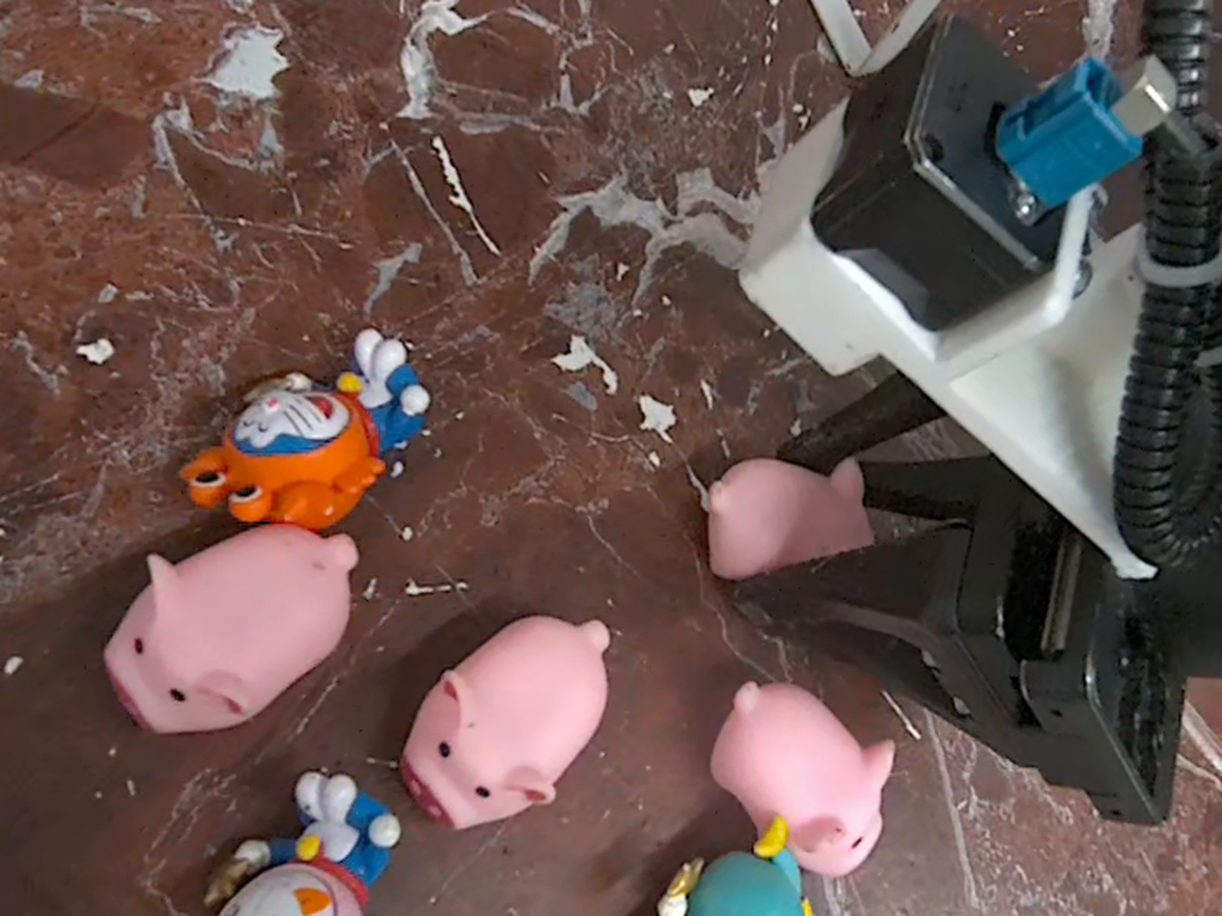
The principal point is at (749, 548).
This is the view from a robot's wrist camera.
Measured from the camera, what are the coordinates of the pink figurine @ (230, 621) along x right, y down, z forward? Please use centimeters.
(-10.0, 1.2, 22.4)
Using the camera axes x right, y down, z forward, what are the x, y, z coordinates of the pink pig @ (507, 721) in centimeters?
(-5.0, 3.3, 24.3)
